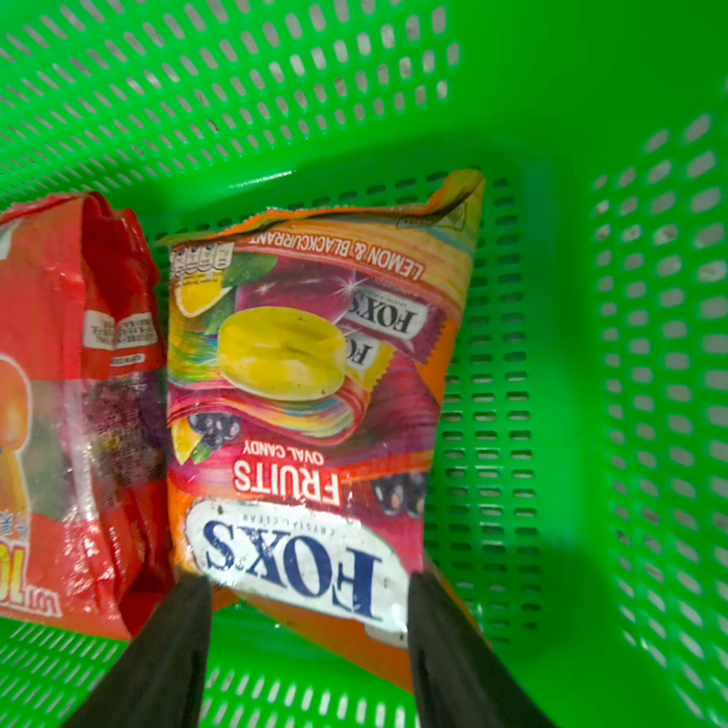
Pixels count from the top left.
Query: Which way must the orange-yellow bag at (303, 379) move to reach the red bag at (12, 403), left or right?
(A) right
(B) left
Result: B
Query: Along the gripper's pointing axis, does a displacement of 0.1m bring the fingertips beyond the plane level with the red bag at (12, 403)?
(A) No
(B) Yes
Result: B
